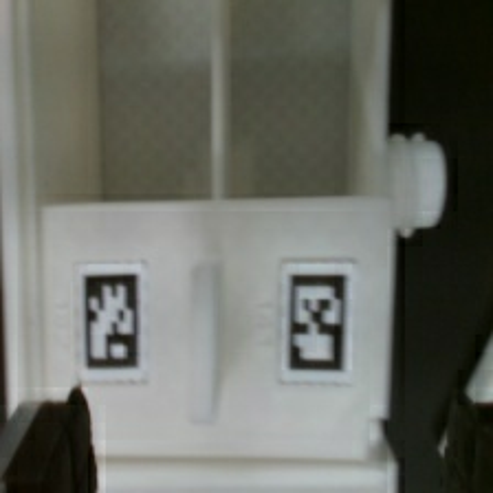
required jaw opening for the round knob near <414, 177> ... 2.2 cm.
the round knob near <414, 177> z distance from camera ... 13.5 cm.
